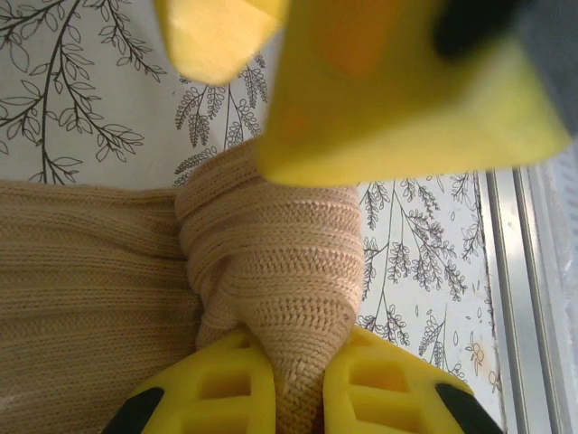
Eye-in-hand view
i need the depth for pixel column 306, row 229
Answer:
about 7.6 cm
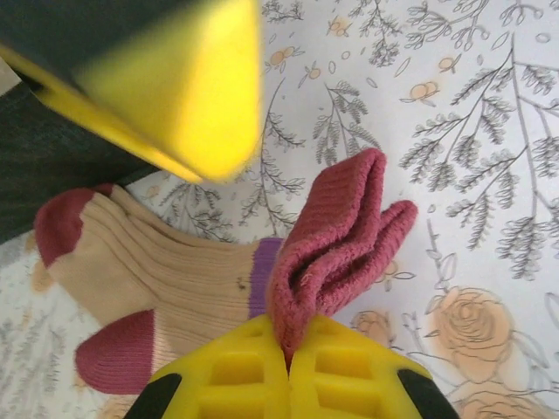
i need the depth for pixel column 147, row 84
Answer:
about 5.5 cm
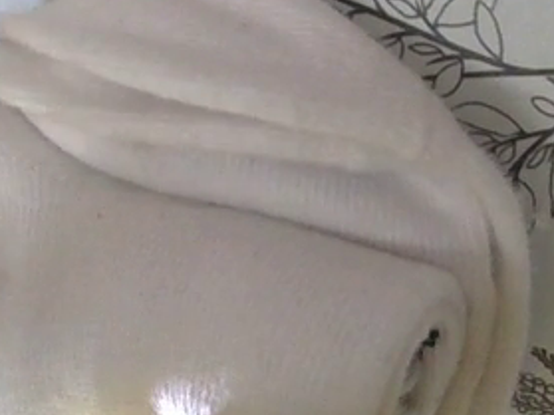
i need the depth for pixel column 384, row 136
Answer:
about 8.0 cm
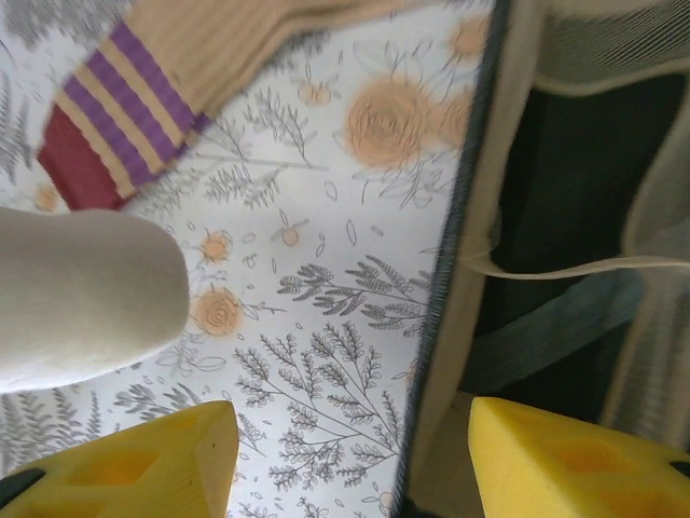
i need the depth for pixel column 345, row 420
Answer:
about 22.5 cm
